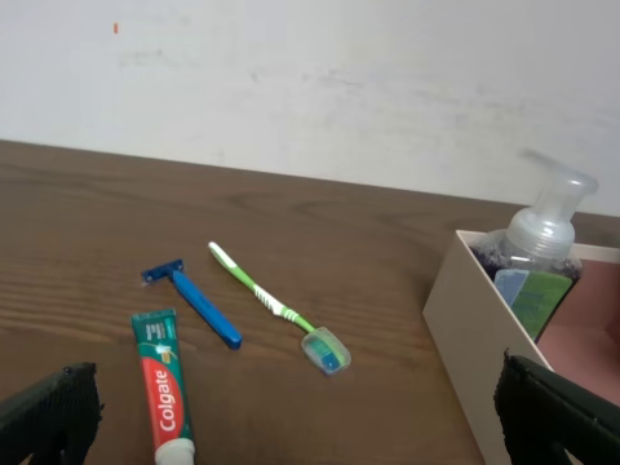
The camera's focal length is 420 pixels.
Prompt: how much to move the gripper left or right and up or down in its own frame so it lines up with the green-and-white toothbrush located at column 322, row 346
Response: right 2.4cm; down 14.6cm

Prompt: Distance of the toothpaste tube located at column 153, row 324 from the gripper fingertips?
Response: 24.9cm

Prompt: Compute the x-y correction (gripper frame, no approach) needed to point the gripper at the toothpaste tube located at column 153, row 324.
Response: left 10.4cm; down 13.0cm

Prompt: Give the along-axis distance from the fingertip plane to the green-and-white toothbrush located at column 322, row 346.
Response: 17.9cm

